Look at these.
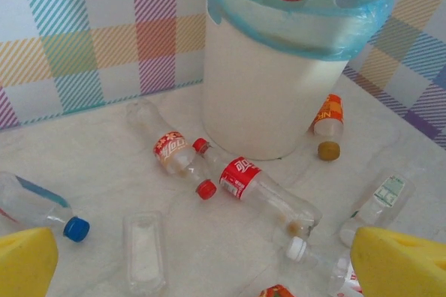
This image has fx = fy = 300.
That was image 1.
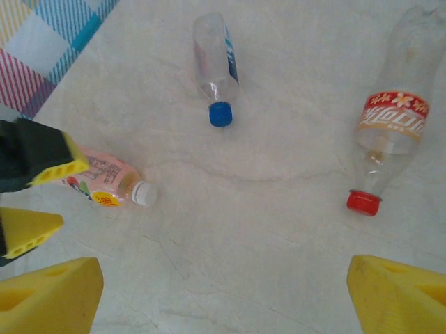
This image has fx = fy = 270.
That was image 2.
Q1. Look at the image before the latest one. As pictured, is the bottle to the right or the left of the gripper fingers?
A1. left

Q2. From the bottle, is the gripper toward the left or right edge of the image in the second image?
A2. left

